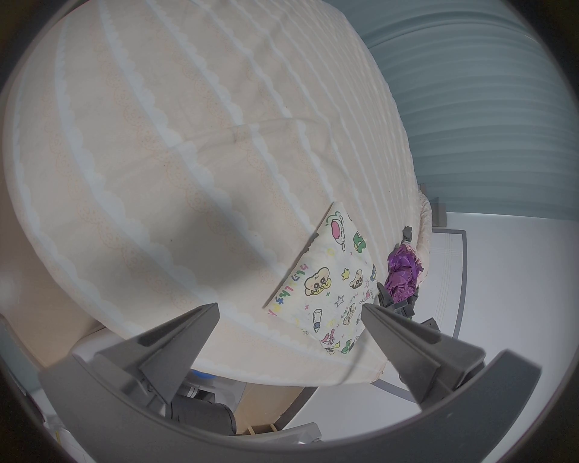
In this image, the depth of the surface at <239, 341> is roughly 6.2 inches.
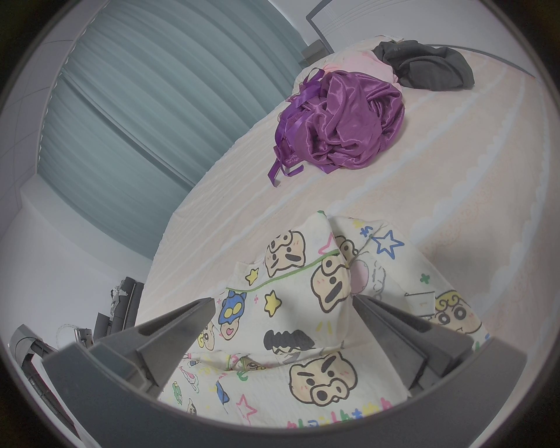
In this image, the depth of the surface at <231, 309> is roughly 6.0 inches.
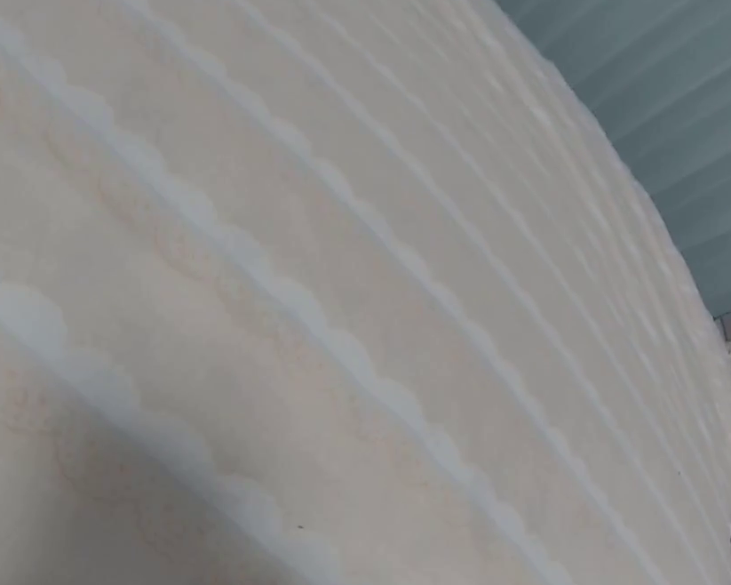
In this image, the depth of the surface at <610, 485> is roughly 11.1 inches.
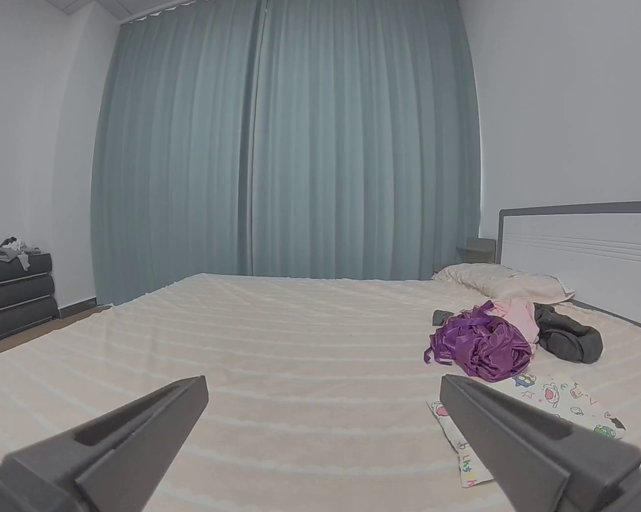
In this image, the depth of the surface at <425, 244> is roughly 70.5 inches.
